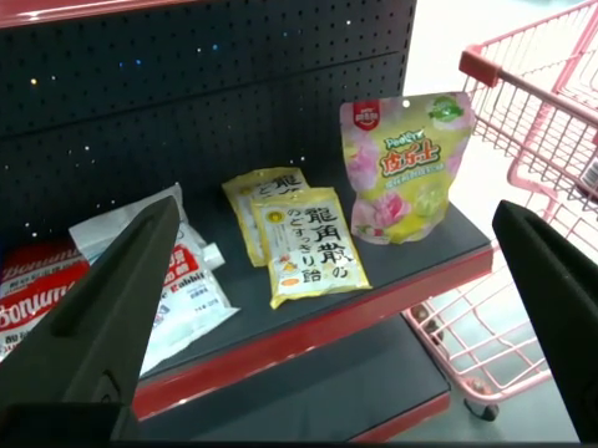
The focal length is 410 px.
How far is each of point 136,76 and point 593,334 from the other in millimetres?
573

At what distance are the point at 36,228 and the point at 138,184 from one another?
0.16 meters

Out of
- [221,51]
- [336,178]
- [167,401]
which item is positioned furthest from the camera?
[336,178]

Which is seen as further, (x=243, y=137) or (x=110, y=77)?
(x=243, y=137)

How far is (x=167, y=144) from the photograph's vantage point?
61.0cm

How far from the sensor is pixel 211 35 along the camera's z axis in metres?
0.55

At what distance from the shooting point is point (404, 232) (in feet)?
1.91

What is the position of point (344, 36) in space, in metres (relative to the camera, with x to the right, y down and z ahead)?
(0.067, -0.283, 0.620)

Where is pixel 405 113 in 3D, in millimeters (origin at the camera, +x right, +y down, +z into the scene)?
(131, -137, 511)

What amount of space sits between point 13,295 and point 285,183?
395mm

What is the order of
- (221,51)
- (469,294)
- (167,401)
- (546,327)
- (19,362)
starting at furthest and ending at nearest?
(469,294) → (221,51) → (167,401) → (546,327) → (19,362)

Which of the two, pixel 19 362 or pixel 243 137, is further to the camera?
pixel 243 137

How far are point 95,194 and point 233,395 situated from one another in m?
0.48

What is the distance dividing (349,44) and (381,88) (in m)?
0.11

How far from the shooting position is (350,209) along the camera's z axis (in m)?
0.64

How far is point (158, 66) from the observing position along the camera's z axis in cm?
54.1

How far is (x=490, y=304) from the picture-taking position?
111.3cm

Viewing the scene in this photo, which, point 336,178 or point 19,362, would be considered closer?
point 19,362

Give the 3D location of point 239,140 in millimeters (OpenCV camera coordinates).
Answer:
(-97, -133, 655)

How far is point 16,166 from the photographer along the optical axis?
0.54 m

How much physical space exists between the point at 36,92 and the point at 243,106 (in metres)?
0.26

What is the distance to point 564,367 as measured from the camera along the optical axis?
0.305ft

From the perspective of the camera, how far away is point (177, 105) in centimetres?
58.1
